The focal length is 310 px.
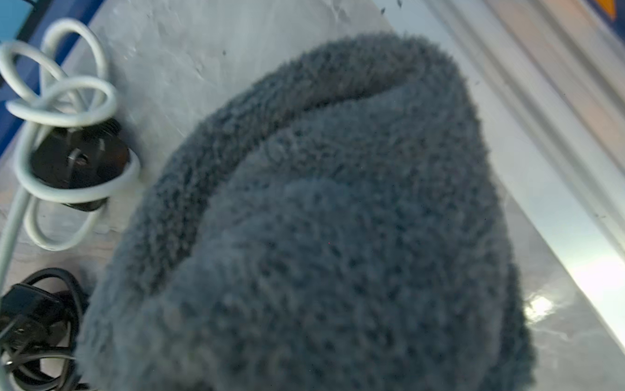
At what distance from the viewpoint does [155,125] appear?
195 mm

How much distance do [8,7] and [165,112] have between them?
13.0 cm

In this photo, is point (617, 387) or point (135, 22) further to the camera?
point (135, 22)

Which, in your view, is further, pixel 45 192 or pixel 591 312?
pixel 45 192

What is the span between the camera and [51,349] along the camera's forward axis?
20.4 centimetres

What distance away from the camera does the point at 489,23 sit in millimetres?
157

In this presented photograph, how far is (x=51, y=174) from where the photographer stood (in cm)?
17.1

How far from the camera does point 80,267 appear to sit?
0.223m

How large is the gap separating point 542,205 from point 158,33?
0.725ft

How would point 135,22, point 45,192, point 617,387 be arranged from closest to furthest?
point 617,387
point 45,192
point 135,22

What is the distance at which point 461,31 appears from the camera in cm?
15.4

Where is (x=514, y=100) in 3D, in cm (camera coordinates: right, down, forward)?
(9.1, -3.9, 14.9)

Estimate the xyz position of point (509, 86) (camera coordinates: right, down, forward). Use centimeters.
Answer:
(8.9, -4.5, 15.0)

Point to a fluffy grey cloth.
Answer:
(319, 257)

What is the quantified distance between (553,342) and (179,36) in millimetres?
238

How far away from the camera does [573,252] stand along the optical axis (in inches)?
5.29

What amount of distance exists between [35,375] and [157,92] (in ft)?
0.702

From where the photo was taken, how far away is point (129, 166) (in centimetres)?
19.4
